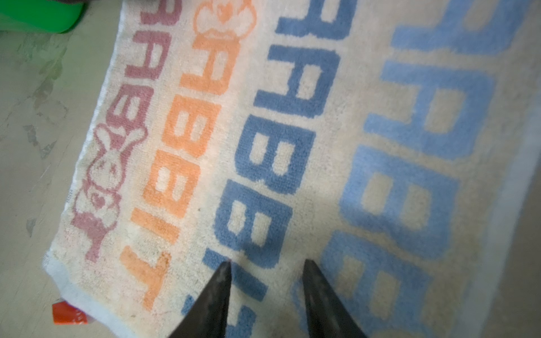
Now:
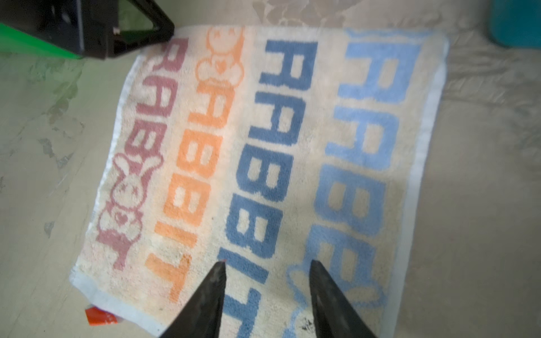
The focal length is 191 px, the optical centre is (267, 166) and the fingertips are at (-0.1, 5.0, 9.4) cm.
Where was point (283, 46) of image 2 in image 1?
out of view
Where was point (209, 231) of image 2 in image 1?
[193, 226]
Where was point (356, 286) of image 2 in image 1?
[394, 328]
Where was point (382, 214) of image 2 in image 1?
[451, 229]
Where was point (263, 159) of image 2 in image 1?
[272, 136]
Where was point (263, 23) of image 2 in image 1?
out of view
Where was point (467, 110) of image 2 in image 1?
out of view
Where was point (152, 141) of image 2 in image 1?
[135, 110]
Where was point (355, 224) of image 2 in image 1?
[404, 238]
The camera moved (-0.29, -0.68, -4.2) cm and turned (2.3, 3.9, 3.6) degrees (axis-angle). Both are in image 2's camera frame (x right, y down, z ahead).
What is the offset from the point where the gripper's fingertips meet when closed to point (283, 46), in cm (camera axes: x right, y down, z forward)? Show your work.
Match in image 1: out of view, so can't triangulate
Estimated depth: about 16.5 cm
Right of the camera: about 1.3 cm
Down from the camera: about -9.8 cm
Offset = (right, down, depth) - fingertips = (1.3, -9.8, 16.5) - (-0.1, 5.0, 9.4) = (1.4, -14.8, 7.1) cm
Would closing now pinch that exact spot? no
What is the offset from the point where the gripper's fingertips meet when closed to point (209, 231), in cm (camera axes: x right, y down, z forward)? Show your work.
Match in image 1: (193, 226)
Lens distortion: small
With the camera's turn undone = (193, 226) rotated by (-2.3, -3.9, -3.6) degrees = (181, 242)
Disparity in x = 181 - 209 = -28 px
Pixels from centre = 181 - 267 = -86 px
Depth = (focal length * move right - pixels from centre * move ahead) / disparity = (191 * (-0.29) - (-86) * (-4.2)) / (-28) = (-55.39 - 361.2) / (-28) = -416.59 / (-28) = 14.9 cm
Right of the camera: about -4.6 cm
Down from the camera: about 4.8 cm
Offset = (right, down, depth) - fingertips = (-4.6, 4.8, 14.9) - (-0.1, 5.0, 9.4) = (-4.5, -0.2, 5.5) cm
Would closing now pinch that exact spot? no
